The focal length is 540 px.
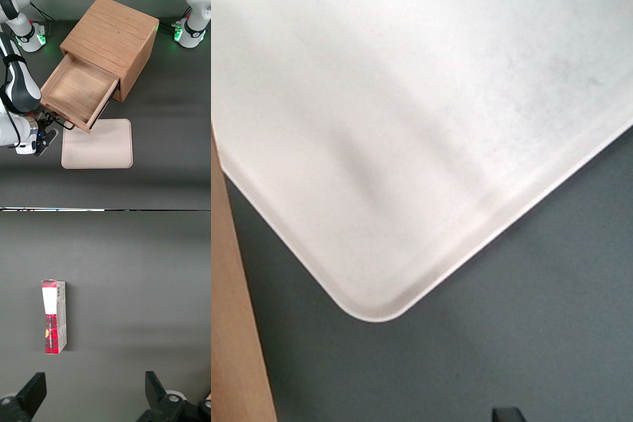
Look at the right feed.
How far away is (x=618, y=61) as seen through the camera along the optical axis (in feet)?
1.042

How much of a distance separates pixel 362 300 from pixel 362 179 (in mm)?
85

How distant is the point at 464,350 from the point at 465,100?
166 millimetres

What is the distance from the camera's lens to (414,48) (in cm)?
33.9

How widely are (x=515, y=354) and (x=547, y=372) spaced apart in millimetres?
23

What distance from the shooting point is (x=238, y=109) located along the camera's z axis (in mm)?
371

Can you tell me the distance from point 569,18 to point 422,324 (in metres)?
0.211

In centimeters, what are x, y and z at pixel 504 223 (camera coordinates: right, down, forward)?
(5.1, 0.8, 34.5)

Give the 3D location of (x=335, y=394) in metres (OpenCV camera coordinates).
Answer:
(-0.066, 0.139, 0.395)

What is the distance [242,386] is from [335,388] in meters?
0.209

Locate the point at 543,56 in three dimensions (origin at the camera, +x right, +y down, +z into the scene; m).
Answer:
(0.070, -0.090, 0.325)

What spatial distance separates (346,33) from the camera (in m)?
0.346

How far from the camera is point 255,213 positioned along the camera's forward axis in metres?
0.384

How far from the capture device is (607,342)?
0.346m

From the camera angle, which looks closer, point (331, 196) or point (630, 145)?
point (630, 145)

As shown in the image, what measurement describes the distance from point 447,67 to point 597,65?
8.6 centimetres

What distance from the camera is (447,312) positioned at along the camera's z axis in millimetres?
365

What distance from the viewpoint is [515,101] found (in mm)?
333

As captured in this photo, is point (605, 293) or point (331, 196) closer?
point (605, 293)

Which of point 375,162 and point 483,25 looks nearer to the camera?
point 483,25

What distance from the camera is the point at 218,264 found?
0.197 meters
